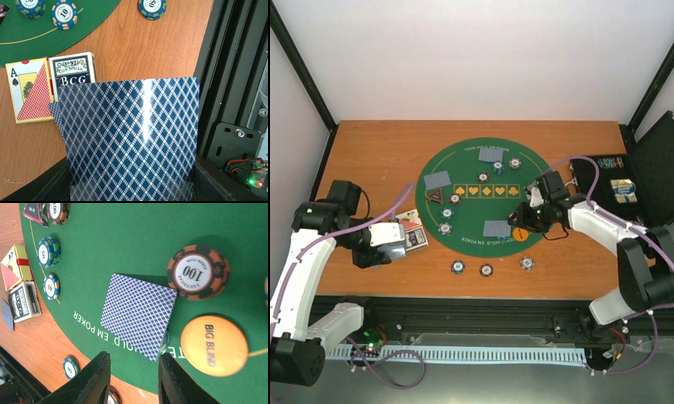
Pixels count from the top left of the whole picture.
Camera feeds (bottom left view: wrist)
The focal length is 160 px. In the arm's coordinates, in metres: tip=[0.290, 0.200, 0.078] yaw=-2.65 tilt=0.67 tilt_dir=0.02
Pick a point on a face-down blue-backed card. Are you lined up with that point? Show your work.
Face-down blue-backed card: pixel (138, 314)
Going straight down, the gripper lands at: (178, 331)
Offset right in the picture ≈ -0.032 m
Offset up in the picture ≈ 0.015 m
Picture right, in the arm's axes = (cos(yaw), sin(yaw)) = (cos(-2.65), sin(-2.65)) = (-0.882, -0.472)
Picture up, in the arm's axes = (-sin(yaw), cos(yaw)) = (0.472, -0.882)
Move = offset right * picture right + offset up * picture up = -0.032 * (-0.882, -0.472) + 0.015 * (0.472, -0.882) = (0.035, 0.002) m
Goal = tip + move = (0.290, 0.200) + (0.035, 0.002) = (0.325, 0.202) m
Length of the move = sqrt(0.035^2 + 0.002^2) = 0.035 m
Lined up (within 0.02 m)? 0.035 >= 0.02, so no
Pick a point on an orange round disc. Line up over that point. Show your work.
Orange round disc: pixel (214, 346)
Going straight down, the gripper lands at: (178, 331)
Offset right in the picture ≈ 0.031 m
Offset up in the picture ≈ -0.003 m
Picture right, in the arm's axes = (cos(yaw), sin(yaw)) = (cos(-2.65), sin(-2.65)) = (-0.882, -0.472)
Picture up, in the arm's axes = (-sin(yaw), cos(yaw)) = (0.472, -0.882)
Move = offset right * picture right + offset up * picture up = 0.031 * (-0.882, -0.472) + (-0.003) * (0.472, -0.882) = (-0.029, -0.012) m
Goal = tip + move = (0.290, 0.200) + (-0.029, -0.012) = (0.261, 0.188) m
Length of the move = sqrt((-0.029)^2 + (-0.012)^2) = 0.031 m
Lined up before moving (within 0.02 m)? 0.031 >= 0.02, so no
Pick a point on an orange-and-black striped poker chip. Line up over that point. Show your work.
Orange-and-black striped poker chip: pixel (197, 272)
Going straight down, the gripper lands at: (178, 331)
Offset right in the picture ≈ 0.018 m
Offset up in the picture ≈ 0.053 m
Picture right, in the arm's axes = (cos(yaw), sin(yaw)) = (cos(-2.65), sin(-2.65)) = (-0.882, -0.472)
Picture up, in the arm's axes = (-sin(yaw), cos(yaw)) = (0.472, -0.882)
Move = offset right * picture right + offset up * picture up = 0.018 * (-0.882, -0.472) + 0.053 * (0.472, -0.882) = (0.009, -0.055) m
Goal = tip + move = (0.290, 0.200) + (0.009, -0.055) = (0.299, 0.145) m
Length of the move = sqrt(0.009^2 + (-0.055)^2) = 0.056 m
Lined up before moving (within 0.02 m)? 0.056 >= 0.02, so no
